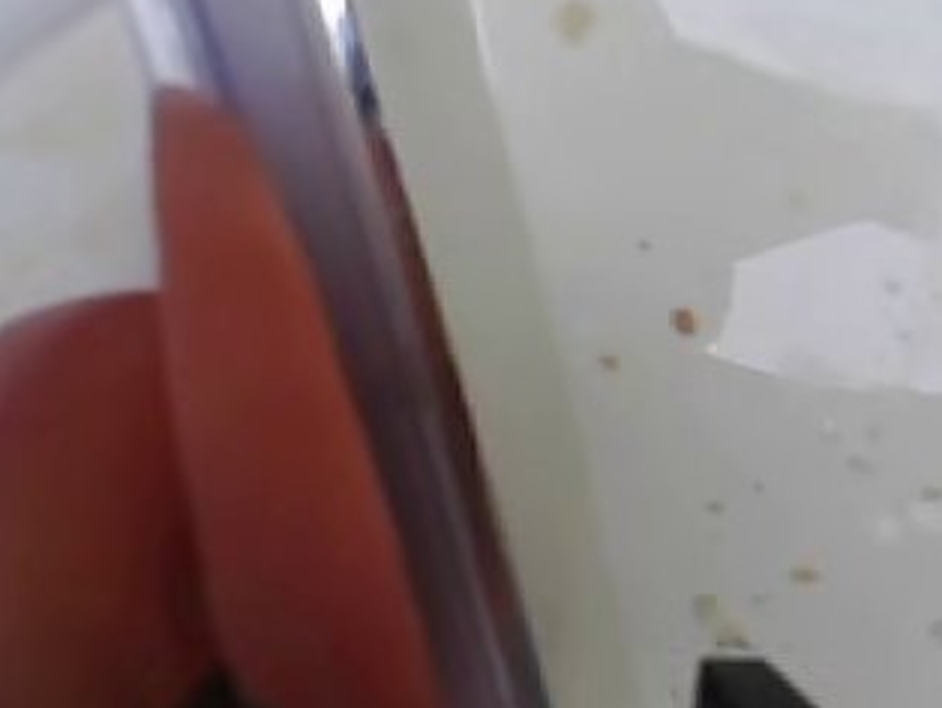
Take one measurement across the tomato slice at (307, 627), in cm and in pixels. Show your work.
Actual size ≈ 1.3 cm
Edge pixels: (222, 651), (413, 599)
Size in pixels = sqrt((413 - 222)^2 + (651 - 599)^2) = 198 px
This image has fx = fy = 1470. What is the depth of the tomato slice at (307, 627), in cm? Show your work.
Depth = focal length * actual size / size in pixels = 1470 * 1.3 / 198 = 9.7 cm
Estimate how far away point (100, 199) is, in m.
0.15
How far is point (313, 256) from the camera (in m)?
0.15
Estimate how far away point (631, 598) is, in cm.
16.7
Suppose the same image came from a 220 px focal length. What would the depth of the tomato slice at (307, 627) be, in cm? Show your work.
Depth = focal length * actual size / size in pixels = 220 * 1.3 / 198 = 1.4 cm
